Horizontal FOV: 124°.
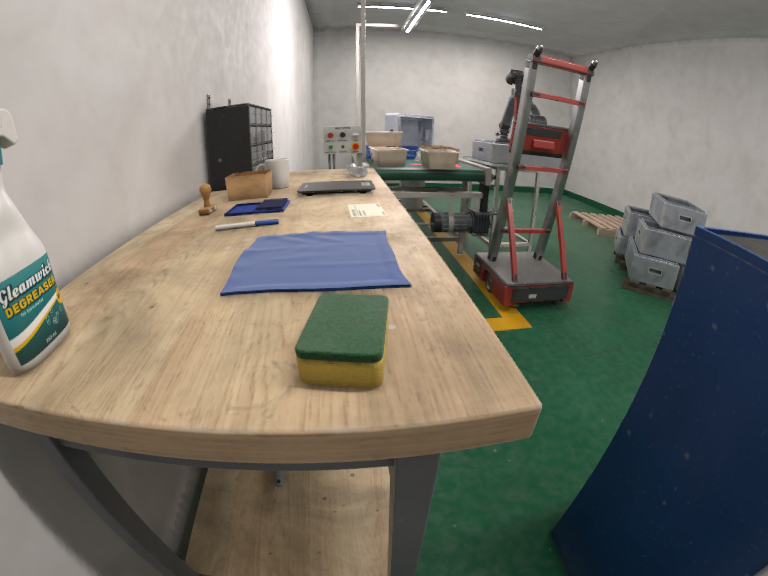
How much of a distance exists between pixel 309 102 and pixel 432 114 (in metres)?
2.164

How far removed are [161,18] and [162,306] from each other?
847 millimetres

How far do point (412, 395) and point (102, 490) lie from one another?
49.6cm

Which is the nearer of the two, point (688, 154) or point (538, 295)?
point (538, 295)

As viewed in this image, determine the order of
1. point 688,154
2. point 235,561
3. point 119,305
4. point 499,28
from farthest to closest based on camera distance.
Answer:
point 499,28
point 688,154
point 235,561
point 119,305

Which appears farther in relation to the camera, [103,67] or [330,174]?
[330,174]

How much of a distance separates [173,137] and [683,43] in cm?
572.6

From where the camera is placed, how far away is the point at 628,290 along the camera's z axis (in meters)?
2.420

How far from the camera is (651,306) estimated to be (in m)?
2.167

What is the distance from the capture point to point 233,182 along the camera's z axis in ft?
2.984

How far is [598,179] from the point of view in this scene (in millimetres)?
5293

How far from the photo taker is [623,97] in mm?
4218

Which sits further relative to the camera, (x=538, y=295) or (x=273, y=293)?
(x=538, y=295)

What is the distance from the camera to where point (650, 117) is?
12.344 feet

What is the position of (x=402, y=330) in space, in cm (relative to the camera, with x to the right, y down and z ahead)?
(1.7, 4.0, 33.0)

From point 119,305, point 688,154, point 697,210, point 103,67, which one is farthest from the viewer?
point 688,154

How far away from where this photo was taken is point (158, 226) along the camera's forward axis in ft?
2.361

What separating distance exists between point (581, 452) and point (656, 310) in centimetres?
168.1

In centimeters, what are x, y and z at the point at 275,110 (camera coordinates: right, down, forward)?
(-78.8, -128.9, 227.2)

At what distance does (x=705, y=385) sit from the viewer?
1.324 ft

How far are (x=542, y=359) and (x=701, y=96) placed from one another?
4.400 meters

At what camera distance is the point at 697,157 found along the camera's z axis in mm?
3079

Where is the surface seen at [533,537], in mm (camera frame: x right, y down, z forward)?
(463, 772, 839)
